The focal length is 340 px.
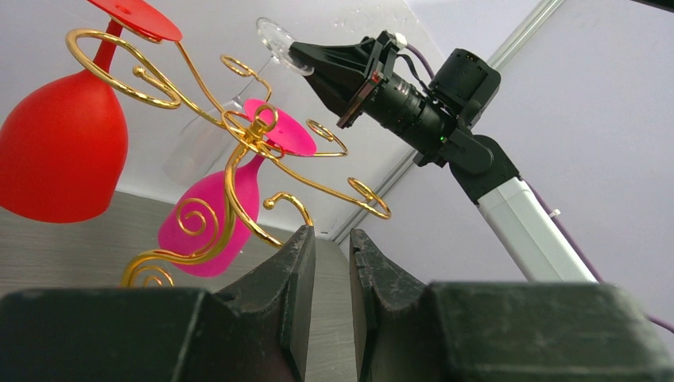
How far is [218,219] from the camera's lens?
0.298 m

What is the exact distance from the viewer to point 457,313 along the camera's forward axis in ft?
0.108

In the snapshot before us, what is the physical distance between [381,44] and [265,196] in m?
0.504

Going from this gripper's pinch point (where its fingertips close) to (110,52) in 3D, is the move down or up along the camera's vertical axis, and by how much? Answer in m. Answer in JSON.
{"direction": "up", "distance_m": 0.116}

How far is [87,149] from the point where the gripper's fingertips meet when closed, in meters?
0.206

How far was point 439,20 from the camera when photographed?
70.9 centimetres

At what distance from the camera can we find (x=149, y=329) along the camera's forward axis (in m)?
0.032

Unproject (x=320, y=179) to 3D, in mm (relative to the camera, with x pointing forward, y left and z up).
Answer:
(878, 41, 35)

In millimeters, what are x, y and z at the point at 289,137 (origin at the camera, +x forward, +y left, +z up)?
(305, 42, 50)

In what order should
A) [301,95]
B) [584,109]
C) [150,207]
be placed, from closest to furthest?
[150,207] → [301,95] → [584,109]

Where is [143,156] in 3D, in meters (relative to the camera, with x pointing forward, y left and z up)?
(0.609, 0.345, 0.066)

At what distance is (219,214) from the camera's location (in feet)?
0.985

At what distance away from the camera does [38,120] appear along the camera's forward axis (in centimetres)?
23.0

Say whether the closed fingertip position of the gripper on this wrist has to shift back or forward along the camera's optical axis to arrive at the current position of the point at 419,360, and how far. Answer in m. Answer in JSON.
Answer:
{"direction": "back", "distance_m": 0.109}

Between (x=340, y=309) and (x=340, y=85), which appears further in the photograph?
(x=340, y=309)

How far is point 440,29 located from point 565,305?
807 millimetres

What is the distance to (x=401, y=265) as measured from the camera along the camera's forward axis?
3.061ft

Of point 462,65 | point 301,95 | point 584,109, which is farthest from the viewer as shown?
point 584,109

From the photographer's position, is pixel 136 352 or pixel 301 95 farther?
pixel 301 95

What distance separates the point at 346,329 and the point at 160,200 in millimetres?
462

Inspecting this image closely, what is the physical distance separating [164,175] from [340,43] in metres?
0.417

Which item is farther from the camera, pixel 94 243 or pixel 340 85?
pixel 94 243

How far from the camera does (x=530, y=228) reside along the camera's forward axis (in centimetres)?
36.2

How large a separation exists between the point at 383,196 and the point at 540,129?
43.5 centimetres

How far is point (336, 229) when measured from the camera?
1.057 metres

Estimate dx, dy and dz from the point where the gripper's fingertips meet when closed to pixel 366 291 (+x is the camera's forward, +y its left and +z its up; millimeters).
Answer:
(-70, -9, -5)

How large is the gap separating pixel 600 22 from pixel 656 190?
394mm
